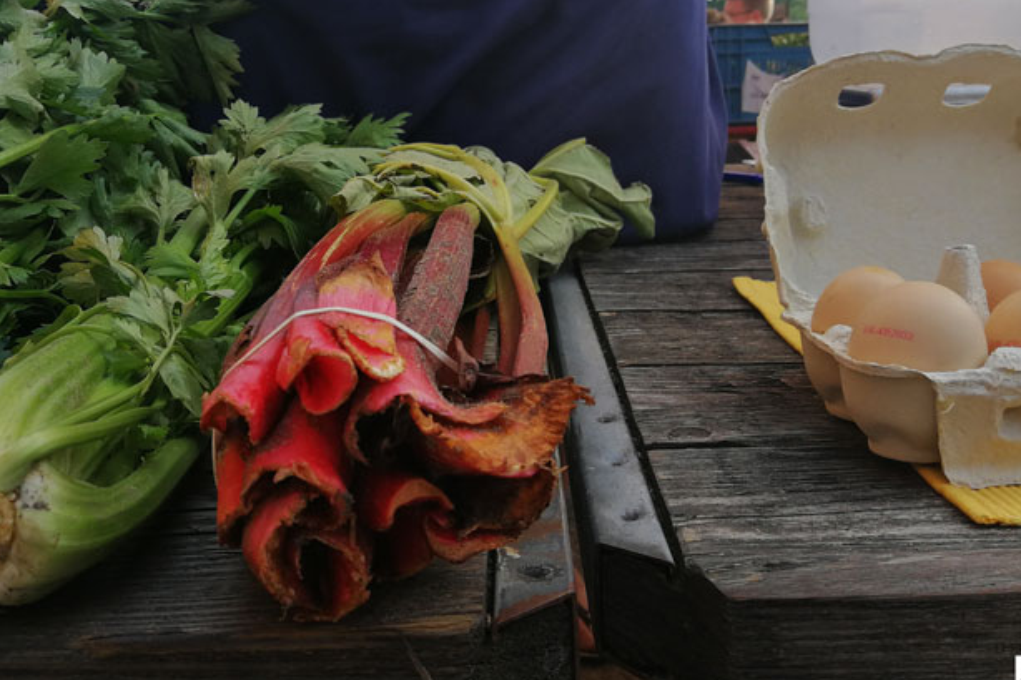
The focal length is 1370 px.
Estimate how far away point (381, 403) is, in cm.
46.5
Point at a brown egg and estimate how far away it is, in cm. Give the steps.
Location: (920, 330)
Edges: (853, 325), (983, 333)
Size in pixels = √((983 - 853)² + (333 - 325)²) = 130 px
Real size ≈ 5.4 cm
Depth = focal length × real size / size in pixels = 1370 × 5.4 / 130 = 56.9 cm
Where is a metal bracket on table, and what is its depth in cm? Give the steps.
Location: (601, 438)
Edges: (561, 271), (637, 554)
Size in pixels = √((637 - 561)² + (554 - 271)²) = 293 px
Real size ≈ 12.8 cm
Depth = focal length × real size / size in pixels = 1370 × 12.8 / 293 = 59.8 cm
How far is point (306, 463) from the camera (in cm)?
45.2
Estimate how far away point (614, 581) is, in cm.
52.3
